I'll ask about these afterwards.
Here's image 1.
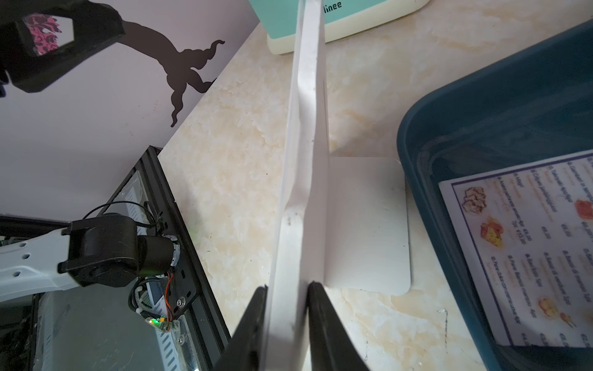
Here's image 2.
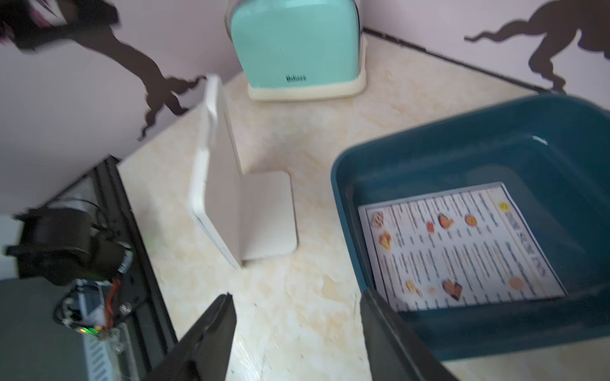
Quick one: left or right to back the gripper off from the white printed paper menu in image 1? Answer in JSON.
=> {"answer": "left"}
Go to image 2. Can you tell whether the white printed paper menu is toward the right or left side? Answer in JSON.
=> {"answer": "right"}
